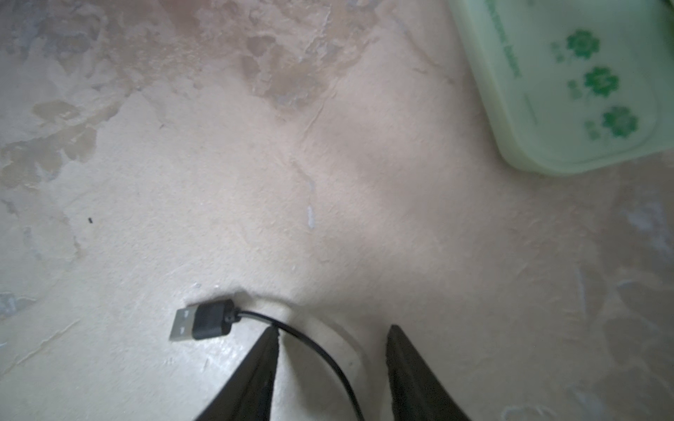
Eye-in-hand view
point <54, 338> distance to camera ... 4.5 in
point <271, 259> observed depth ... 4.4 in
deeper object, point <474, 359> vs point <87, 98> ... Point <87, 98>
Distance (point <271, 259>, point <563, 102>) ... 5.1 in
